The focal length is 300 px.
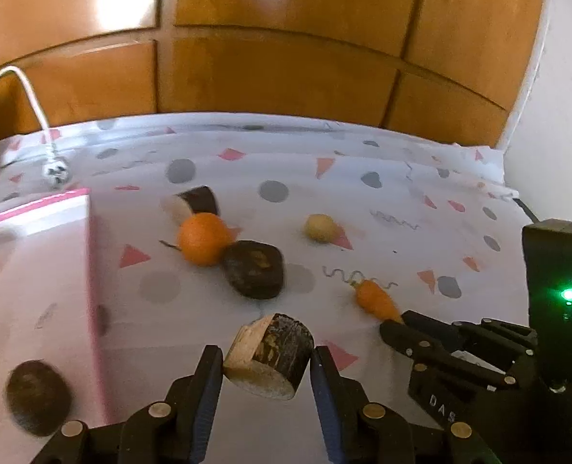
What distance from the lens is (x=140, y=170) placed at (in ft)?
0.93

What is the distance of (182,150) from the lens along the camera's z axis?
34.7 centimetres

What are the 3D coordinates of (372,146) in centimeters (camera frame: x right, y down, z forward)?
(14.0, -14.1, 46.1)

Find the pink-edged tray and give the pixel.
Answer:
[85, 275]

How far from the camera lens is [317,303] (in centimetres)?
21.4

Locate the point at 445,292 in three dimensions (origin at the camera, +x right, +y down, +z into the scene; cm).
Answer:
(15.2, 5.3, 25.0)

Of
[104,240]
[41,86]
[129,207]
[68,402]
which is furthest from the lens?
[41,86]

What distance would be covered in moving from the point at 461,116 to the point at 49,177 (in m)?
0.73

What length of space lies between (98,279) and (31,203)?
4.50 inches

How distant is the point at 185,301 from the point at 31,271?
13.7 centimetres

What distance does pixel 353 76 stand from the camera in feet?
1.45

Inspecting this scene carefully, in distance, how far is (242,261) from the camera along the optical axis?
19.8cm

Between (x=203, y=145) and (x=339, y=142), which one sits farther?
(x=339, y=142)

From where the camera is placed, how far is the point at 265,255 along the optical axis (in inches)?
8.28

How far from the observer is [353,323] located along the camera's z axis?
20.5 cm

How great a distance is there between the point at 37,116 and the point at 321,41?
44.8cm

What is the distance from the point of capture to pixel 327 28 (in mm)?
377

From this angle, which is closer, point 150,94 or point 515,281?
point 515,281
